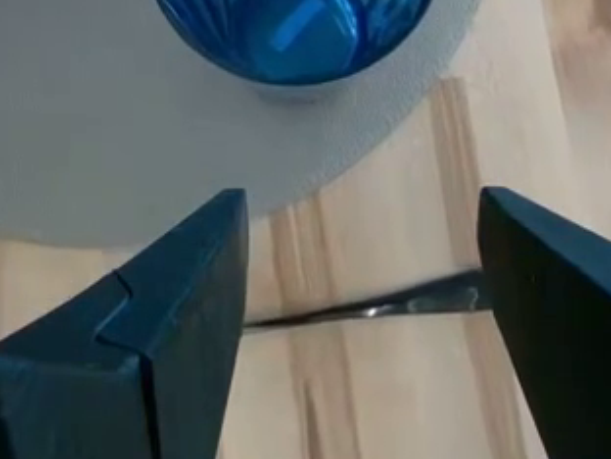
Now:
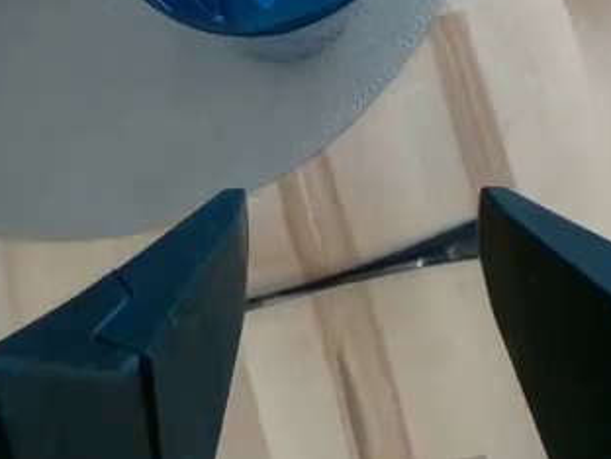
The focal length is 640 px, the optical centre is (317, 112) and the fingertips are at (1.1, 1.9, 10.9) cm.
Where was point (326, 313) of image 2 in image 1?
[299, 348]
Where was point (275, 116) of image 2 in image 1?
[275, 154]
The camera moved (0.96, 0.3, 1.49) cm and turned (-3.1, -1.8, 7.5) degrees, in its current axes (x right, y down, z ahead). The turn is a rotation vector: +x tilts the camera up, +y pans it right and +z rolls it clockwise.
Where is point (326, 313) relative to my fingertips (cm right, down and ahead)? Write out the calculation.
Same point in image 1: (299, 348)
Lens distortion: small
Without the rotation = (299, 348) rotated by (3.1, 1.8, -7.5) degrees = (347, 309)
Parallax in x = 347 - 326 = 21 px
Pixels from centre = 347 - 317 = 30 px
Depth = (focal length · move right - pixels from centre · move ahead) / parallax = (640 · 0.96 - 30 · 1.49) / 21 = (614.4 - 44.7) / 21 = 569.7 / 21 = 27.1 cm
Right of the camera = (x - centre x) · depth / focal length = (326 - 317) · 27.1 / 640 = 0.4 cm
Down from the camera = (y - centre y) · depth / focal length = (313 - 112) · 27.1 / 640 = 8.5 cm
From the fingertips = (right, down, depth) - fingertips = (0.4, 8.5, 27.1) - (1.1, 1.9, 10.9) = (-0.7, 6.6, 16.2) cm
Would closing now pinch that exact spot? no
